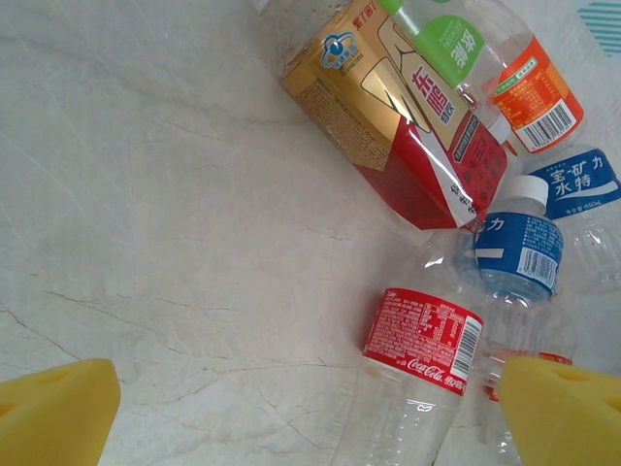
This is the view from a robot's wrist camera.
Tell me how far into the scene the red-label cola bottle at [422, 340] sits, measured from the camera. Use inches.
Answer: 8.3in.
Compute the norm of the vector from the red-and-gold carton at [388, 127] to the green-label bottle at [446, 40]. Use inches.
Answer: 3.0in.
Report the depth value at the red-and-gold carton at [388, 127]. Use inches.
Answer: 7.8in.
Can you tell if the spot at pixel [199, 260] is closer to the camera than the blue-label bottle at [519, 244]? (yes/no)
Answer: Yes.
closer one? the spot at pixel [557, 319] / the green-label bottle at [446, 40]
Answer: The green-label bottle at [446, 40].
